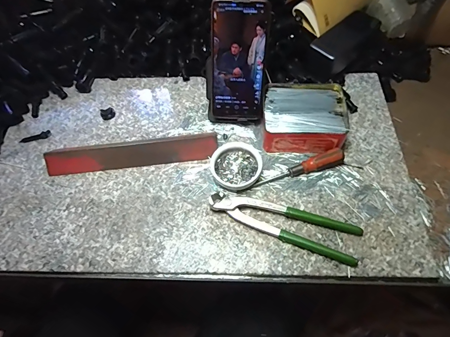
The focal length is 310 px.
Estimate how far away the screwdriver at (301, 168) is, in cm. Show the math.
Opposite edges: (254, 184), (344, 154)
Physical size across the line of sight: about 13.7 cm
Size in the image = sqrt((344 - 254)^2 + (184 - 154)^2) = 95 px
Depth = focal length * physical size / size in the image = 310 * 13.7 / 95 = 44.7 cm
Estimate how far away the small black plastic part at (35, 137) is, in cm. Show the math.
Opposite edges: (19, 141), (51, 133)
Physical size across the line of sight: about 5.4 cm
Size in the image = sqrt((51 - 19)^2 + (141 - 133)^2) = 33 px
Depth = focal length * physical size / size in the image = 310 * 5.4 / 33 = 50.7 cm
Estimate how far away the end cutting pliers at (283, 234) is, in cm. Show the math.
Opposite edges: (212, 209), (353, 257)
Physical size across the line of sight: about 19.6 cm
Size in the image = sqrt((353 - 212)^2 + (257 - 209)^2) = 149 px
Depth = focal length * physical size / size in the image = 310 * 19.6 / 149 = 40.8 cm
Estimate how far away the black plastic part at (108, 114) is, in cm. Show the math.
Opposite edges: (100, 113), (115, 113)
Physical size across the line of sight: about 2.6 cm
Size in the image = 115 - 100 = 15 px
Depth = focal length * physical size / size in the image = 310 * 2.6 / 15 = 53.7 cm
